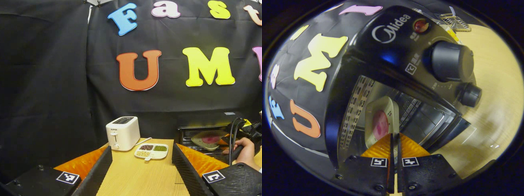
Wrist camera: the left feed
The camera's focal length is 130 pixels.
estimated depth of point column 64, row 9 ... 59.5 centimetres
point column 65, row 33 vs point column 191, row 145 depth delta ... 18.5 centimetres
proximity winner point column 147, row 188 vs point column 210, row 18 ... point column 147, row 188
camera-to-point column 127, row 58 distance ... 81.7 centimetres
